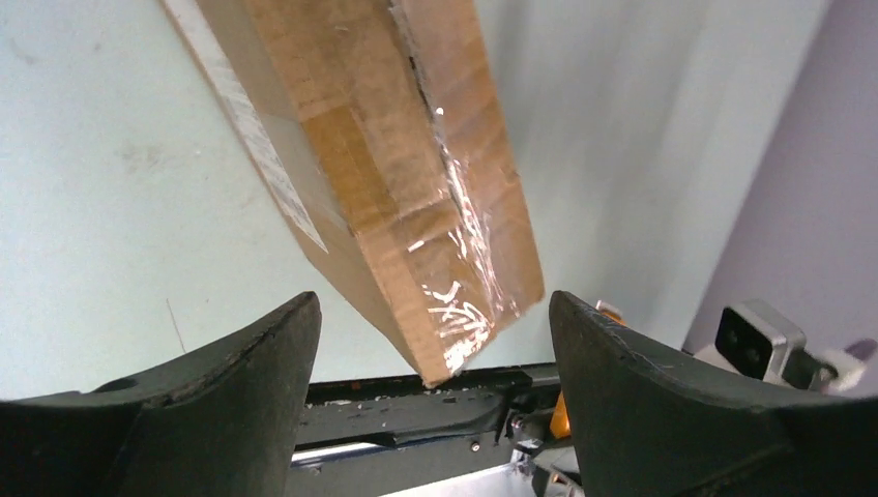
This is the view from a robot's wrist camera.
Input: What's the sideways correction so the jaws line up with the taped box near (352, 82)?
Output: Left 0.9 inches.
Input: What forward advance puts the fingertips level with the taped box?
Output: Approx. 1.6 inches.
